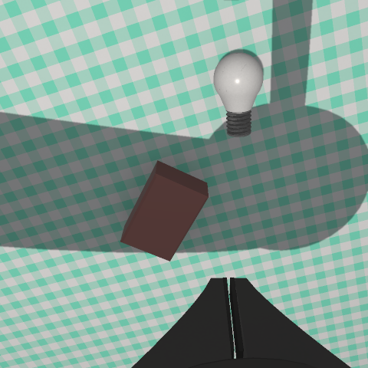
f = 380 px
**I want the depth gap: how far behind the bulb at (238, 90) is the surface at (209, 158)? I need it in inches.**
1.7 inches

**I want the depth gap: how far behind the surface at (36, 40) is the surface at (166, 289)? I need it in inches.**
3.0 inches

**I want the depth gap: how far behind the surface at (3, 17) is the surface at (213, 241)? I need it in inches.**
2.4 inches

**I want the depth gap: how far behind the surface at (175, 6) is the block at (165, 211)? I need it in inches.**
1.2 inches

**Need depth of the surface at (147, 230) from the camera. I need it in inches.**
9.1 inches

